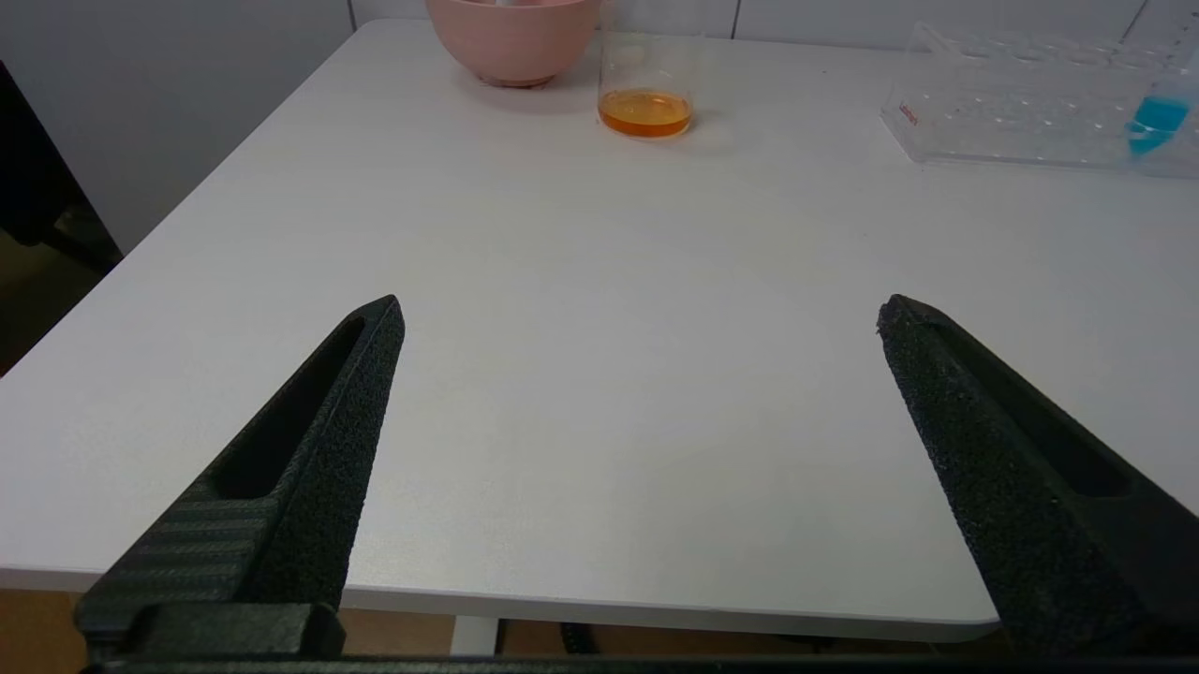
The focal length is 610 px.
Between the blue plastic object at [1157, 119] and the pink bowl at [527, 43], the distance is 46.5 cm.
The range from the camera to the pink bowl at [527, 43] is 46.2 cm.
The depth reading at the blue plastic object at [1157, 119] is 43.5 cm.
